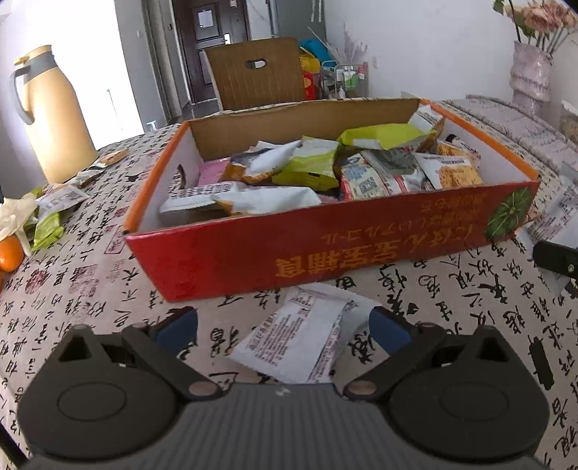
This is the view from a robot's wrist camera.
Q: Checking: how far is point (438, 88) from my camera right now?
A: In this image, the depth of point (438, 88) is roughly 102 cm.
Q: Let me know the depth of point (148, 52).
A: From the lens, point (148, 52) is about 238 cm away.
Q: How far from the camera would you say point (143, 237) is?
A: The estimated depth of point (143, 237) from the camera is 14 cm.
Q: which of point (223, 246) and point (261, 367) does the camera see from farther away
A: Of point (223, 246) and point (261, 367), the more remote from the camera is point (223, 246).
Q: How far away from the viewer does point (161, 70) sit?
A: From the viewpoint of this photo, point (161, 70) is 293 cm away.
